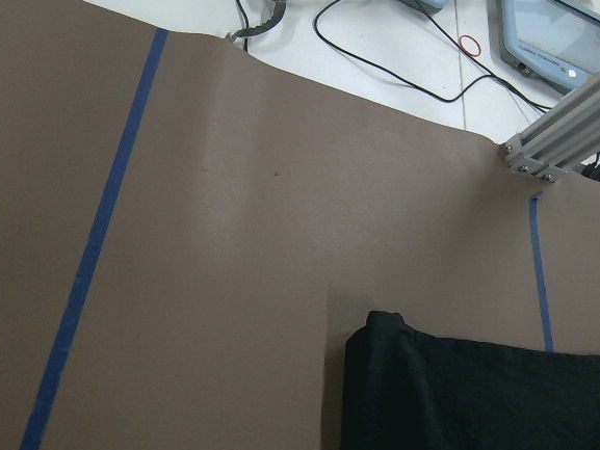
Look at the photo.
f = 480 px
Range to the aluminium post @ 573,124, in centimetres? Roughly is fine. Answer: From where the picture was taken, the aluminium post @ 573,124 is about 45 centimetres away.
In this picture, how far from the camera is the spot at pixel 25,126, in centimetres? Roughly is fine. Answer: In this image, the depth of the spot at pixel 25,126 is roughly 35 centimetres.
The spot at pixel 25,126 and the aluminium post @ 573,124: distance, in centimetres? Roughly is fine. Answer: Measured point to point, the spot at pixel 25,126 and the aluminium post @ 573,124 are 46 centimetres apart.
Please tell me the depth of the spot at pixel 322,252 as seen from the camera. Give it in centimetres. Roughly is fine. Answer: Along the camera's viewing axis, the spot at pixel 322,252 is 40 centimetres out.
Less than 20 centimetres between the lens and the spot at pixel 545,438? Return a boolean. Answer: False
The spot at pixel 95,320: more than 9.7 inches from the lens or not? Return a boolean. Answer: True
